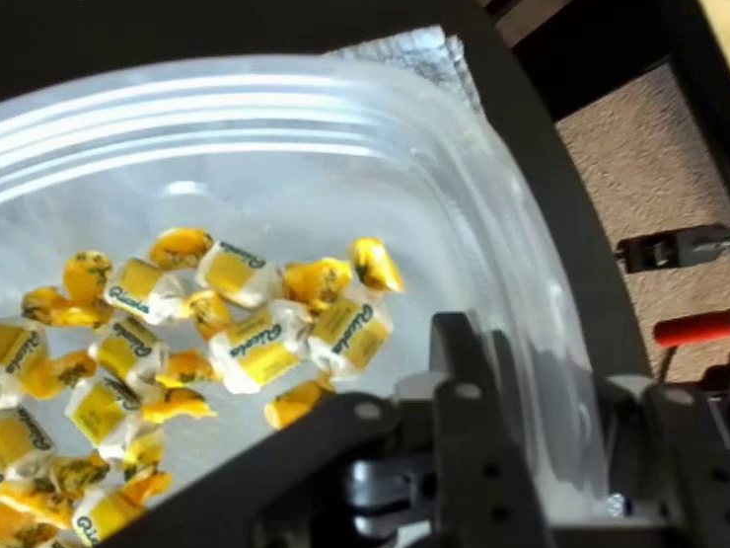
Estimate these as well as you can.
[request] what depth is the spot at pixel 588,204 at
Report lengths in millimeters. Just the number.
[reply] 382
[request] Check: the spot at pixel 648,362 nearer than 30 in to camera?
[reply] yes
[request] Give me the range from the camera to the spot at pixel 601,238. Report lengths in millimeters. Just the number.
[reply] 383
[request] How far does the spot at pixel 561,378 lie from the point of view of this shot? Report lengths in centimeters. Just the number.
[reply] 13.3
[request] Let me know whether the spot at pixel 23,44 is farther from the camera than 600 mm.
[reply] no
